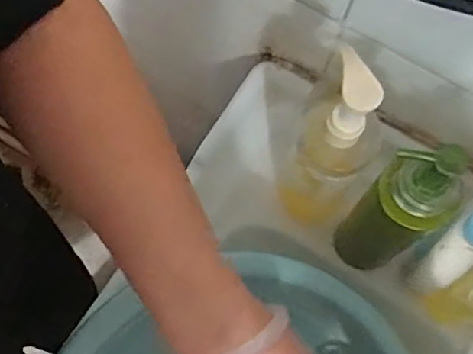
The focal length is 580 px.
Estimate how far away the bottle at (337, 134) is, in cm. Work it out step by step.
Edge pixels: (366, 64), (300, 223)
Actual size ~ 15.2 cm
Apparent size = sqrt((366 - 300)**2 + (223 - 64)**2) = 172 px
Distance = focal length * actual size / apparent size = 580 * 15.2 / 172 = 51.3 cm
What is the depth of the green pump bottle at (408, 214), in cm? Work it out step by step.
Edge pixels: (458, 145), (358, 269)
Actual size ~ 13.2 cm
Apparent size = sqrt((458 - 358)**2 + (269 - 145)**2) = 159 px
Distance = focal length * actual size / apparent size = 580 * 13.2 / 159 = 48.2 cm
